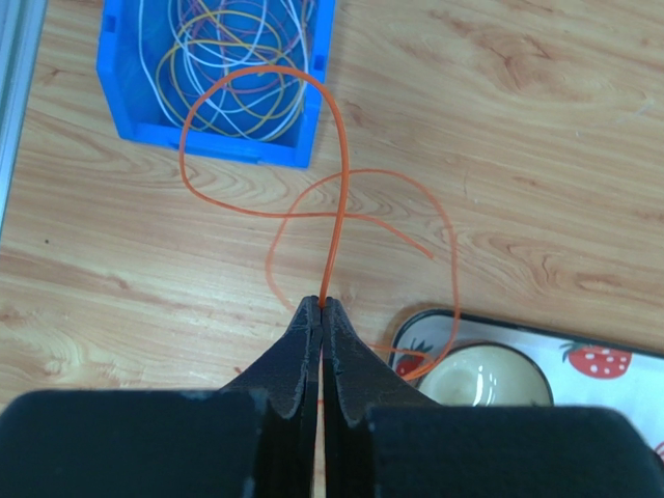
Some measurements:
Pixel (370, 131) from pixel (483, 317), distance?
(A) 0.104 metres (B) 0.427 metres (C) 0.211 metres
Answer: C
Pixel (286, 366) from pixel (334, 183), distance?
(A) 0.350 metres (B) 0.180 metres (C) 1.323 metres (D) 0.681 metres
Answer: A
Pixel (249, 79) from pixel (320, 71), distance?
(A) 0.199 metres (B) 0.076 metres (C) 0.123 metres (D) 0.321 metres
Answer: C
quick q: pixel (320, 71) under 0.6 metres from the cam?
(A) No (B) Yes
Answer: B
